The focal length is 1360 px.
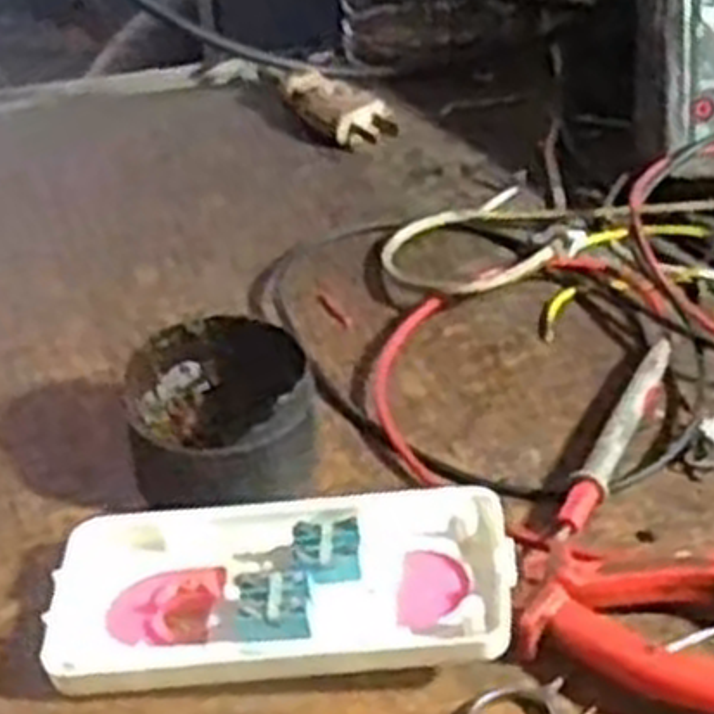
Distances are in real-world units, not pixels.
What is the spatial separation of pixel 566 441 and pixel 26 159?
281 millimetres

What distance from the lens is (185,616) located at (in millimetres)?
389

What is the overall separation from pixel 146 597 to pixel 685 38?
1.043 feet

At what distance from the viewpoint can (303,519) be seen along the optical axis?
0.396m

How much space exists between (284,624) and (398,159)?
0.294m

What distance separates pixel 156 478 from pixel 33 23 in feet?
5.044

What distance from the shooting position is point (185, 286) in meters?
0.532

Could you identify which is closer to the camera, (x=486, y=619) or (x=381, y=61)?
(x=486, y=619)

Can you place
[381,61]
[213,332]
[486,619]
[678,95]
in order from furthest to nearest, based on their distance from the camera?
[381,61]
[678,95]
[213,332]
[486,619]

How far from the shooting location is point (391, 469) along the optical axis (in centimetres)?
44.4

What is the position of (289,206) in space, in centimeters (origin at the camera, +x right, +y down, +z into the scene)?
(-2.7, -6.2, 57.8)

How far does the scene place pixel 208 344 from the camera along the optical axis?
0.449 metres

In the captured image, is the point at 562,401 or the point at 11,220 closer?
the point at 562,401

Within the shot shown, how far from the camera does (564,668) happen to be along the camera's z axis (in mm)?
372

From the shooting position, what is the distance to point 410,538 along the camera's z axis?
0.396m

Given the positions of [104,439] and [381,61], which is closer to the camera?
[104,439]

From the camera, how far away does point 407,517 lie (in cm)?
39.9

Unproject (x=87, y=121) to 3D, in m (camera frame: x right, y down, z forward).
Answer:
(-0.120, -0.105, 0.640)

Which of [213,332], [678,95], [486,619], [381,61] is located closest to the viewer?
[486,619]

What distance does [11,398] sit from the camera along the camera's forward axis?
0.475 m

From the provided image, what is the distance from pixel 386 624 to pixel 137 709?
0.231 feet

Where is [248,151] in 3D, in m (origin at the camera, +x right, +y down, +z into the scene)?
(-0.047, -0.090, 0.618)
